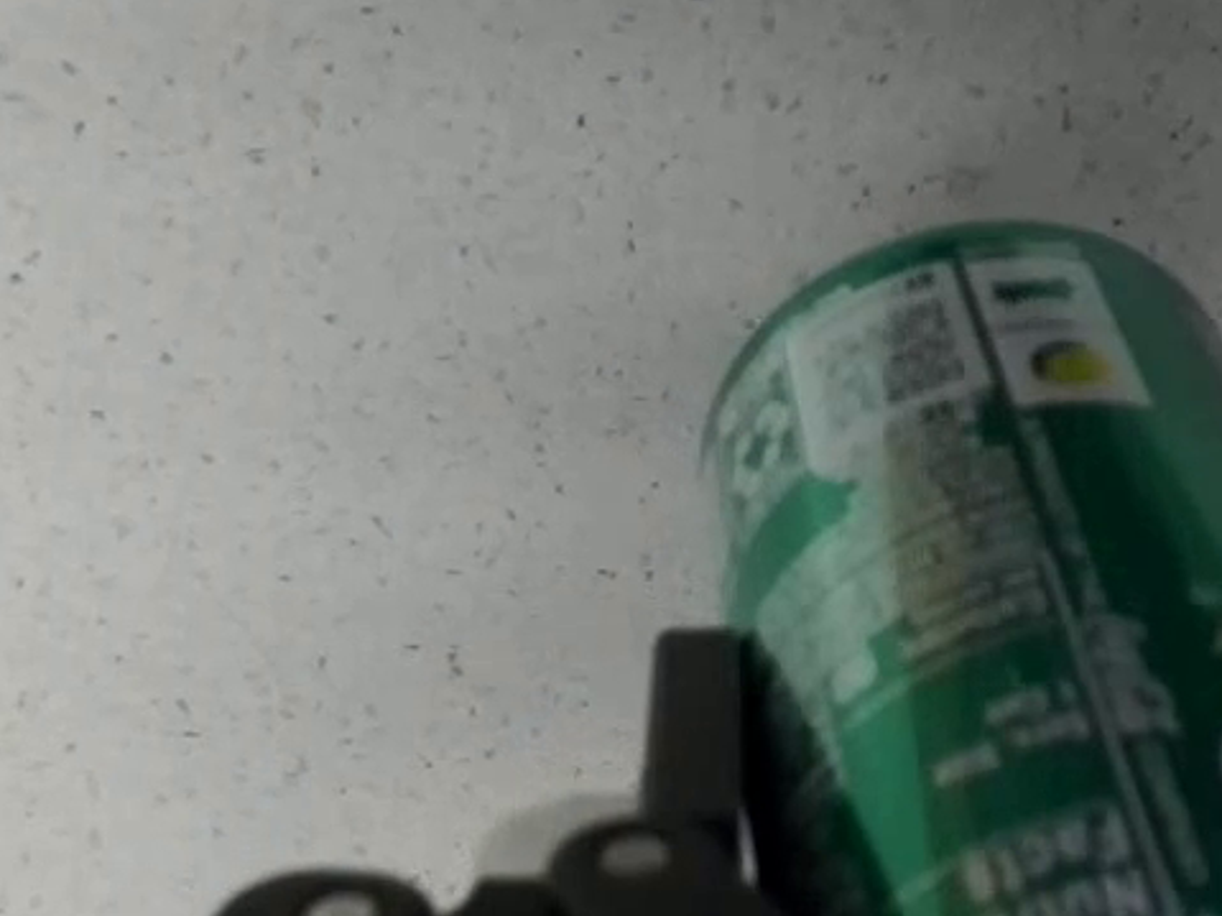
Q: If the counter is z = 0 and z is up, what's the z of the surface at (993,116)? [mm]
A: Approximately 0 millimetres
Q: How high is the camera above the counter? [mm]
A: Approximately 359 millimetres
